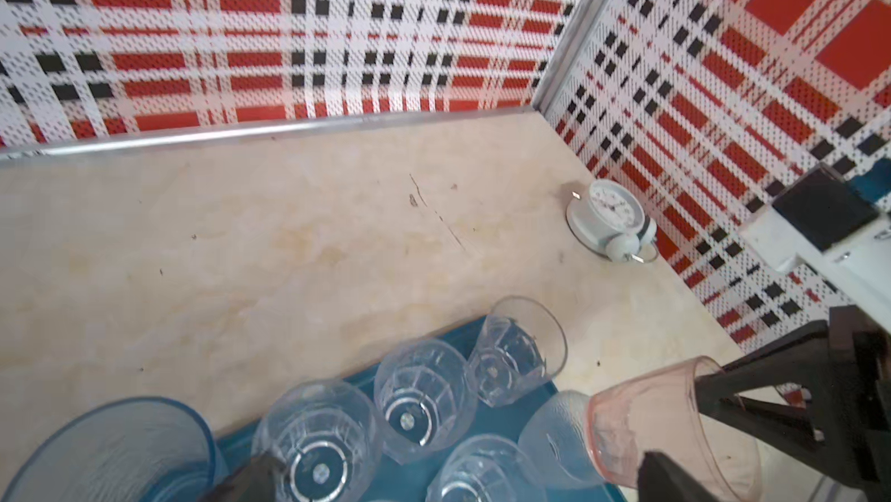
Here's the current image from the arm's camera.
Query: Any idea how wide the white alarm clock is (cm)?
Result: roughly 11.2 cm
